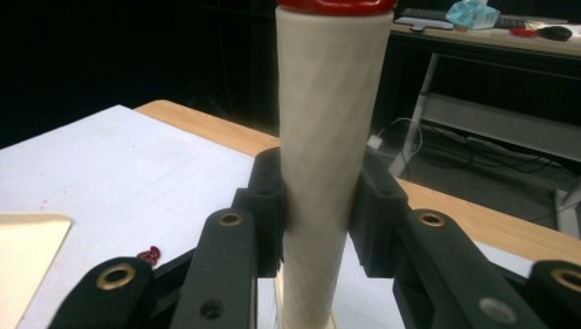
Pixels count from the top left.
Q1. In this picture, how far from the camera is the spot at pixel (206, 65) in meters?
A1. 1.47 m.

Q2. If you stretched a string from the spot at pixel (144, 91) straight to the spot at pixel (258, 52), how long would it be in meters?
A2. 0.58 m.

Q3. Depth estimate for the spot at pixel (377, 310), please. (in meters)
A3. 0.27 m.

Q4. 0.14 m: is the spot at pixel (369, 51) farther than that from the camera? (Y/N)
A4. N.

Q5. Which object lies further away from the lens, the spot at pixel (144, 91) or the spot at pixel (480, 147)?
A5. The spot at pixel (480, 147).

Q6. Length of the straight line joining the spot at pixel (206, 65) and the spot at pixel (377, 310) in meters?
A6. 1.43 m.

